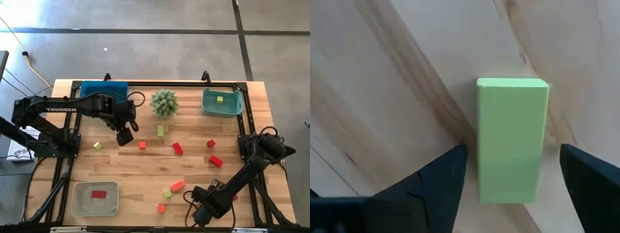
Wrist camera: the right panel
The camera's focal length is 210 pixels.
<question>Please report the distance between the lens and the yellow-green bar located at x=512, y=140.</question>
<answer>92 millimeters.</answer>
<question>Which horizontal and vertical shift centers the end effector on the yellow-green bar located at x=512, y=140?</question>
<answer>3 millimeters left, 14 millimeters up.</answer>
